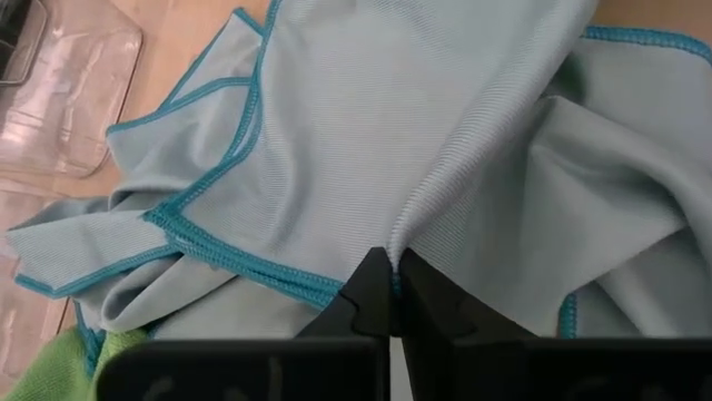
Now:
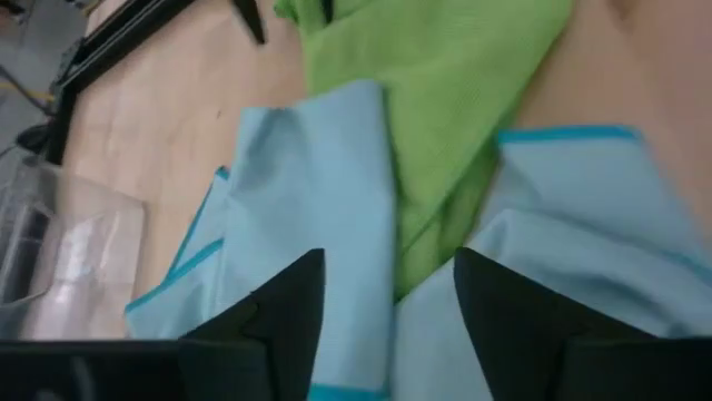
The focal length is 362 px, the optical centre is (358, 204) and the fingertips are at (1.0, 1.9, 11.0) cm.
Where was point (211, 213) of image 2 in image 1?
[219, 54]
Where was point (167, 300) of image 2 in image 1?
[155, 129]
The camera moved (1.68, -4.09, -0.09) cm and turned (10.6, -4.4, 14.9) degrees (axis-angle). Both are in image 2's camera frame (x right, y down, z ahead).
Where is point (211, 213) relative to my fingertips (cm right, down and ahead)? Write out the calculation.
Same point in image 1: (219, 54)
Lens distortion: small
Without the rotation = (219, 54) rotated by (-10.6, 4.4, -14.9) degrees = (233, 163)
Shift in y = 163 - 213 = -50 px
Pixels from centre = 163 - 204 = -41 px
Depth = (focal length · move down - pixels from centre · move ahead) / shift = (362 · (-4.09) - (-41) · (-0.09)) / (-50) = (-1480.58 - 3.69) / (-50) = -1484.27 / (-50) = 29.7 cm
Right of the camera = (x - centre x) · depth / focal length = (211 - 358) · 29.7 / 362 = -12.1 cm
Down from the camera = (y - centre y) · depth / focal length = (213 - 204) · 29.7 / 362 = 0.7 cm
Offset = (right, down, depth) - fingertips = (-12.1, 0.7, 29.7) - (1.0, 1.9, 11.0) = (-13.1, -1.2, 18.7) cm
Would the fingertips close on that exact spot? no
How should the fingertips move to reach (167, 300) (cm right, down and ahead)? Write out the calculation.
Same point in image 1: (155, 129)
Lens distortion: small
Without the rotation = (155, 129) rotated by (-10.6, 4.4, -14.9) degrees = (188, 246)
Shift in y = 246 - 300 = -54 px
Pixels from centre = 246 - 204 = 42 px
Depth = (focal length · move down - pixels from centre · move ahead) / shift = (362 · (-4.09) - 42 · (-0.09)) / (-54) = (-1480.58 - (-3.78)) / (-54) = -1476.8 / (-54) = 27.3 cm
Right of the camera ≈ -14.5 cm
Down from the camera ≈ 7.4 cm
Offset = (right, down, depth) - fingertips = (-14.5, 7.4, 27.3) - (1.0, 1.9, 11.0) = (-15.5, 5.5, 16.3) cm
Would the fingertips close on that exact spot? no
